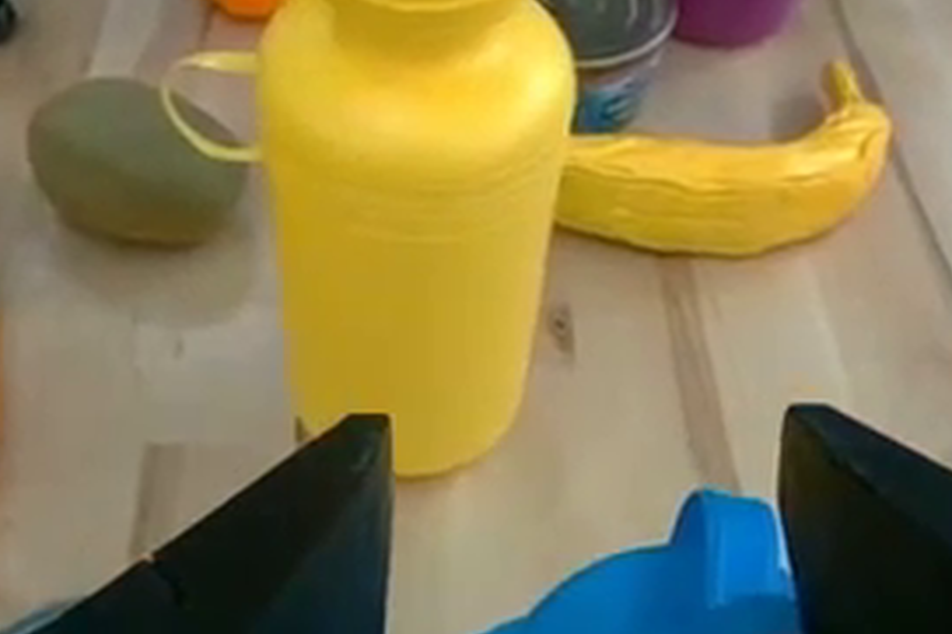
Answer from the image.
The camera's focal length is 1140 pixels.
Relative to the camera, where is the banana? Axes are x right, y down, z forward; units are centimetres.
[6.5, -2.6, 37.9]

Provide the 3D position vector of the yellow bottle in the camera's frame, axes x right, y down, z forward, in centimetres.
[-1.7, -4.1, 23.5]

